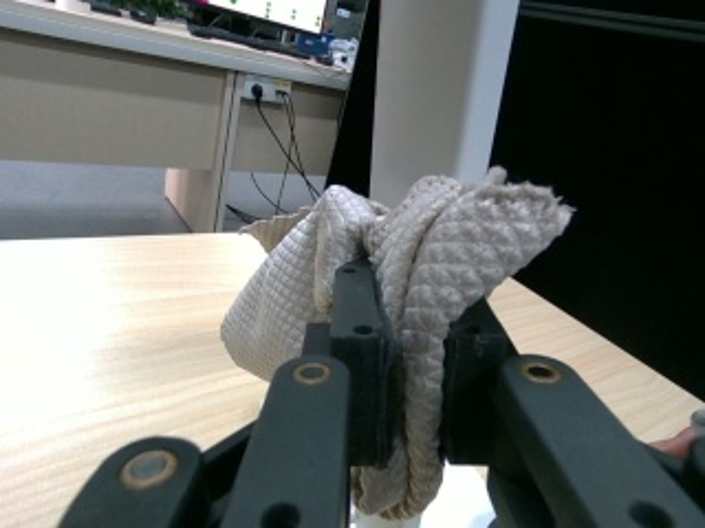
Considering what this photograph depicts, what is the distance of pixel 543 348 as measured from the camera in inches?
18.89

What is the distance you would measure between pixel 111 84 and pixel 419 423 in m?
1.624

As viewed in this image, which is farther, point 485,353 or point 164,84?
point 164,84

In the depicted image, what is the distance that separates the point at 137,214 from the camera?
2.007m

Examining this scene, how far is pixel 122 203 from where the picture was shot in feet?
6.750

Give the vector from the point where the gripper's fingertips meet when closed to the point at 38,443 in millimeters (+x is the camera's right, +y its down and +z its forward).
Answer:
(-181, 90, 146)

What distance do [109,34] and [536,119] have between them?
1.197 m

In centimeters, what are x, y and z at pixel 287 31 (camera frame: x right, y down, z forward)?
(-26.3, -94.4, 193.9)

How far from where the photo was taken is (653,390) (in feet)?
1.508

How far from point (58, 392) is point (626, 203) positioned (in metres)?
1.172

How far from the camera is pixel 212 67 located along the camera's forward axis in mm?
1542

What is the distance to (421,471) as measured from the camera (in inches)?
3.38

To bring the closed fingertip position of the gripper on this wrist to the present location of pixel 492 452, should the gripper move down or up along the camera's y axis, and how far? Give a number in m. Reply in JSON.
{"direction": "down", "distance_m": 0.024}

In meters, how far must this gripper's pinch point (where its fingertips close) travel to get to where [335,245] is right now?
0.020

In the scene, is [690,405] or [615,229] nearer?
[690,405]

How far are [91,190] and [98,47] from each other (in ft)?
2.955

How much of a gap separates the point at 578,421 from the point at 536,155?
4.392 ft

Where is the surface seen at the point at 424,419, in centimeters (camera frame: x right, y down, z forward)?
(1.2, 2.7, 8.2)

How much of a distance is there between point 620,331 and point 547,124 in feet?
1.829

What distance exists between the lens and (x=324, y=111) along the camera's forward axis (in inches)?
71.74

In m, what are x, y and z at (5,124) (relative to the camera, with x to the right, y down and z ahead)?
(-0.970, -0.391, 1.341)

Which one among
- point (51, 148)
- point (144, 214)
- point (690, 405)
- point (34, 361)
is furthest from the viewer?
point (144, 214)

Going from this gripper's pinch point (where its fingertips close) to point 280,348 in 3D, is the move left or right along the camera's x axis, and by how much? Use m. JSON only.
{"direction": "left", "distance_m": 0.034}

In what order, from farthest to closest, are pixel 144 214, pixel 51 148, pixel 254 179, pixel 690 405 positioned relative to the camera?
pixel 254 179, pixel 144 214, pixel 51 148, pixel 690 405

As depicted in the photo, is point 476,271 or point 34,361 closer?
point 476,271

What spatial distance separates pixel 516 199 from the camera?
0.264 feet

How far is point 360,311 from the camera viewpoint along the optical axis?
0.083 meters
